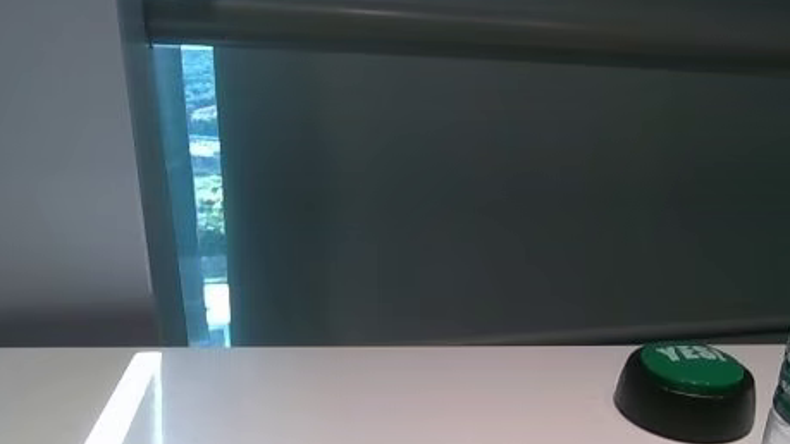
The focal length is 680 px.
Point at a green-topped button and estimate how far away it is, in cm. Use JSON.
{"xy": [687, 393], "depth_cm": 39.6}
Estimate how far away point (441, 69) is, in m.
0.880
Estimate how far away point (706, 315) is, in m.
1.108
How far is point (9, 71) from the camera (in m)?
0.439
